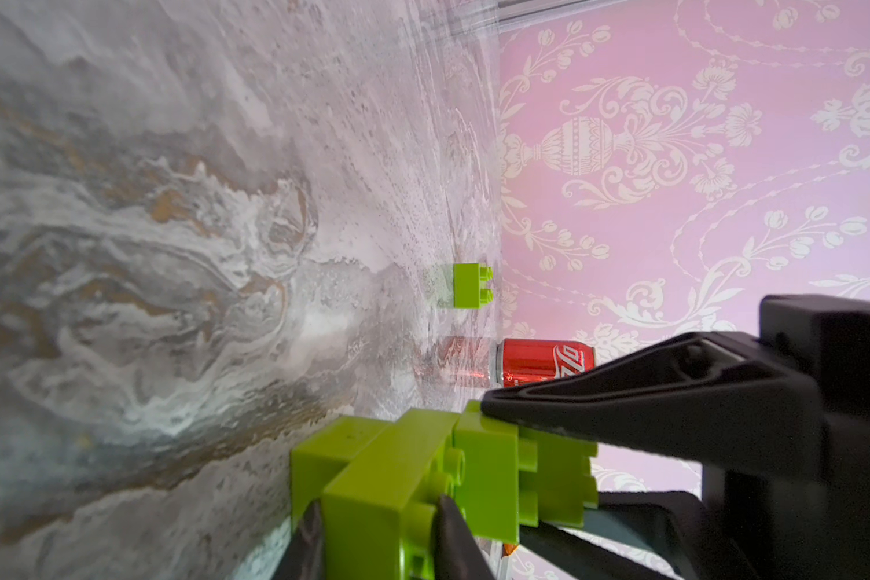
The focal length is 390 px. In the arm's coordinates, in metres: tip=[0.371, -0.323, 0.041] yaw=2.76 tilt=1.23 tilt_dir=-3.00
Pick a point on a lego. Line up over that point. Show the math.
Lego: pixel (384, 465)
Where the gripper would land: (283, 493)
Error right in the picture ≈ 0.002 m
Error up in the picture ≈ 0.011 m
Picture right, in the arm's axes = (cos(yaw), sin(yaw)) = (cos(2.76), sin(2.76)) = (-0.928, 0.372)
Picture up, in the arm's axes = (-sin(yaw), cos(yaw)) = (-0.372, -0.928)
Move = error right × picture right + error up × picture up = 0.002 × (-0.928, 0.372) + 0.011 × (-0.372, -0.928) = (-0.006, -0.009) m
Goal = tip + move = (0.371, -0.323) + (-0.006, -0.009) = (0.365, -0.332) m
Distance to move = √((-0.006)² + (-0.009)²) = 0.011 m
Lined up before moving (within 0.02 m)? 0.011 < 0.02, so yes
